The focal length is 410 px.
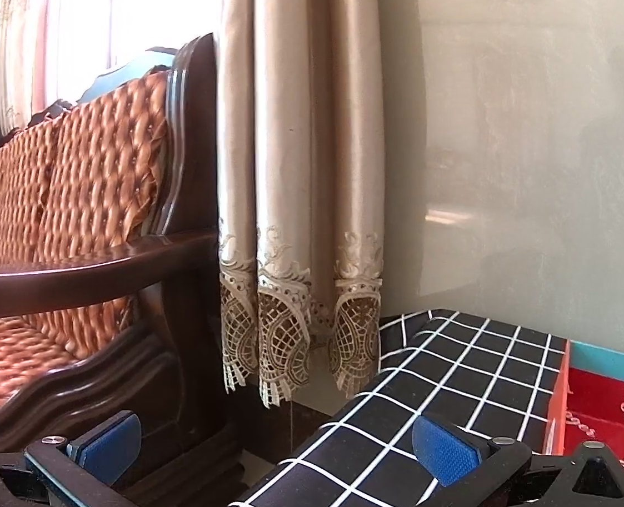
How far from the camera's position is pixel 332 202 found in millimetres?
523

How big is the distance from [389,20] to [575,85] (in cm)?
26.5

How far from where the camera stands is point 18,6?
1196mm

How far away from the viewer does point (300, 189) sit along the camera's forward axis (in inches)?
18.87

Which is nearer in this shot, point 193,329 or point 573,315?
point 573,315

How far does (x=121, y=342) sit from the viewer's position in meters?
0.55

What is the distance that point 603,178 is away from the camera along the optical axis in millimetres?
402

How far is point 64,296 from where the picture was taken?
0.40 meters

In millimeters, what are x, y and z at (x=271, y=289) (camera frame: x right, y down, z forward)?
(-47, 42, 484)

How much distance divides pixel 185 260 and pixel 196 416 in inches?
10.38

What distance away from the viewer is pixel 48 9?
128.6 centimetres

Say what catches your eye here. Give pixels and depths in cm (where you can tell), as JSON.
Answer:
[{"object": "wooden sofa", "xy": [55, 276], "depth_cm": 38.7}, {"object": "lace-edged curtain", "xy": [300, 209]}]

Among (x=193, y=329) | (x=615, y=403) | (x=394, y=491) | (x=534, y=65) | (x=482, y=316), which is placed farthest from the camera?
(x=193, y=329)

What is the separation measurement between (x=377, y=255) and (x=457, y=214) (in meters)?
0.12

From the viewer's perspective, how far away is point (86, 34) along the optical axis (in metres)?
1.13

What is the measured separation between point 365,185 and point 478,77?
0.692 ft

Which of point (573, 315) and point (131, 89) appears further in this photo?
point (131, 89)

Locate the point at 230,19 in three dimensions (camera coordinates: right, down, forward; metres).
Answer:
(-0.093, -0.296, 0.452)
